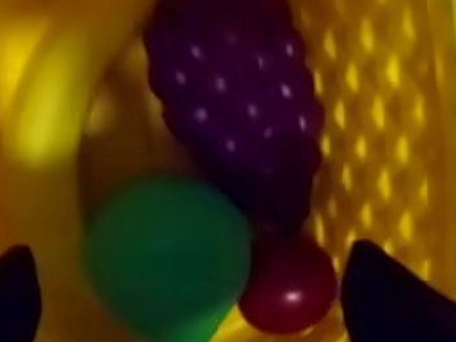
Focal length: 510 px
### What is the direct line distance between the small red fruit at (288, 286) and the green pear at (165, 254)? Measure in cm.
4.7 centimeters.

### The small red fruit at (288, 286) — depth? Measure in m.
0.178 meters.

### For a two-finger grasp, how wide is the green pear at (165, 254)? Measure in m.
0.056 meters.

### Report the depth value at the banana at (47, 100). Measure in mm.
170 millimeters.

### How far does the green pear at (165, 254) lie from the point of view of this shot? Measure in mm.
166 millimeters.

